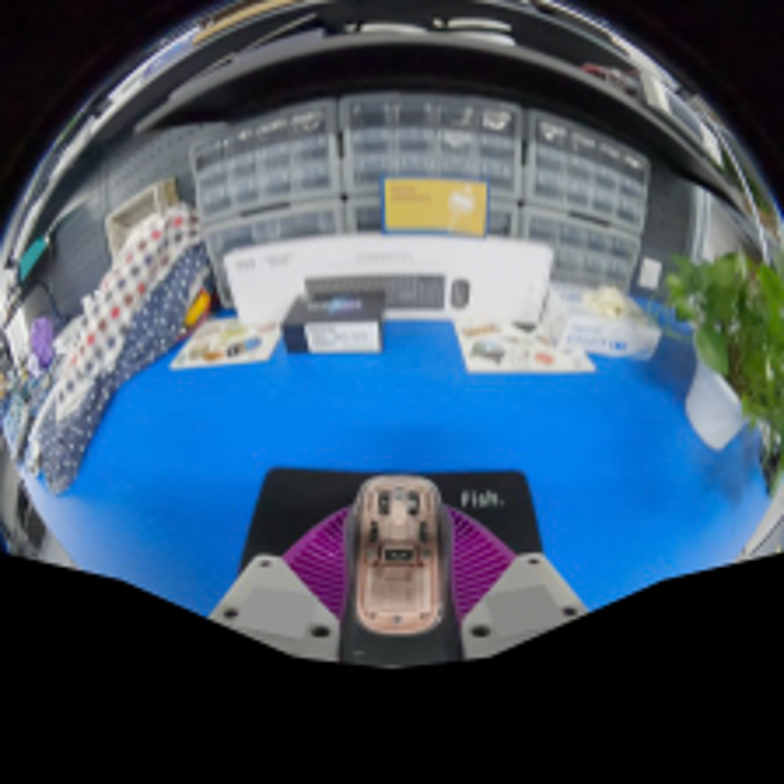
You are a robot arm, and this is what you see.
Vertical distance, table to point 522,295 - 0.05 metres
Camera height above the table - 0.26 metres
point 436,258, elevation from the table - 0.11 metres
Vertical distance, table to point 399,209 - 0.19 metres
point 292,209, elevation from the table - 0.19 metres
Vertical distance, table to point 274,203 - 0.21 metres
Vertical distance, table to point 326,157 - 0.28 metres
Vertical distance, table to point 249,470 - 0.00 metres
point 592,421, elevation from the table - 0.00 metres
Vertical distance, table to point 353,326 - 0.05 metres
